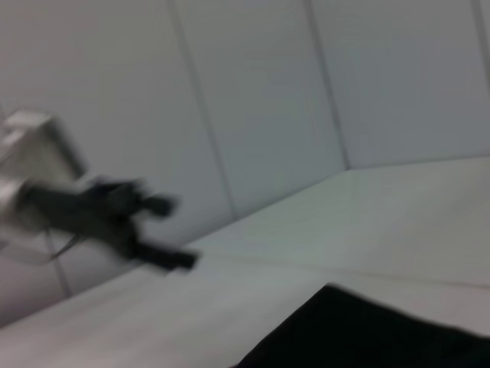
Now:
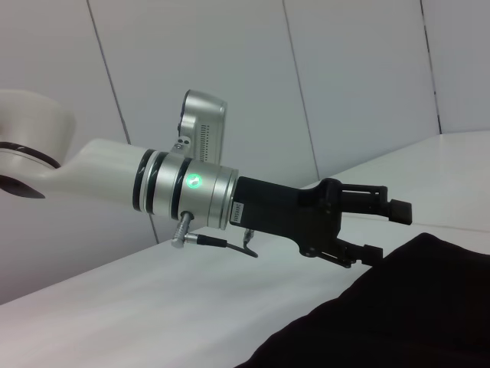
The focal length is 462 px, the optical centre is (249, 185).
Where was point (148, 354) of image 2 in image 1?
out of view
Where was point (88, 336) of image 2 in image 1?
out of view
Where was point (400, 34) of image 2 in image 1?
[303, 79]
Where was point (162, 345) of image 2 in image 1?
out of view
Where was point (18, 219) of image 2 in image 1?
out of view
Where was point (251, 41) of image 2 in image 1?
[157, 88]
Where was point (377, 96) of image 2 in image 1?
[285, 137]
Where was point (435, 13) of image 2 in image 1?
[334, 59]
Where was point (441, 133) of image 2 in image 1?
[347, 168]
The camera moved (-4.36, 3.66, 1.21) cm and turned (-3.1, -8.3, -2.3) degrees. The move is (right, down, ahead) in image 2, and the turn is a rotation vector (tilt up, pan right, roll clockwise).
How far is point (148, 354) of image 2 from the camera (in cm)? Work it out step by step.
In image 1: out of view, so can't triangulate
Depth ≈ 43.1 cm
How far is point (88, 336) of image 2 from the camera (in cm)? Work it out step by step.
In image 1: out of view, so can't triangulate
Depth ≈ 50.1 cm
